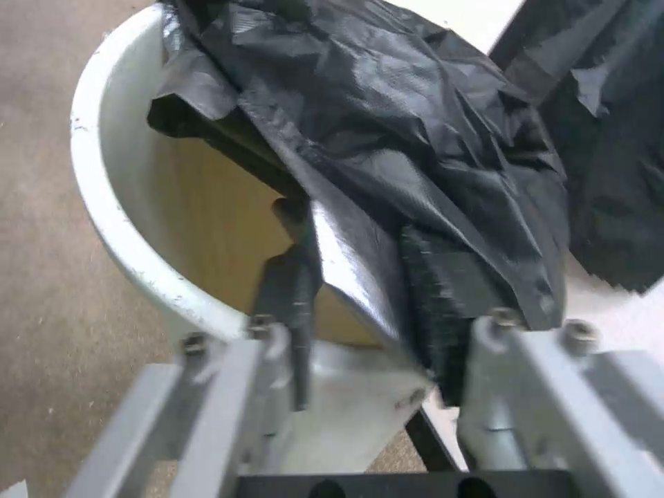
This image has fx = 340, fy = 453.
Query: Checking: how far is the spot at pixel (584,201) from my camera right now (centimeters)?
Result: 40.6 cm.
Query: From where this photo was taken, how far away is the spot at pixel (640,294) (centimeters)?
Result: 40.9 cm.
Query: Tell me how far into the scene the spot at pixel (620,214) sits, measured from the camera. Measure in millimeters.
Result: 392 mm.
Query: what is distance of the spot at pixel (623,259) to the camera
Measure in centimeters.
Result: 40.3 cm.
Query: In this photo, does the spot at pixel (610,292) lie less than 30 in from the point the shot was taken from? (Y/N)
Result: Y.
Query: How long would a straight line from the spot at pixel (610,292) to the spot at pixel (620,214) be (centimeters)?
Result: 8.6 cm.
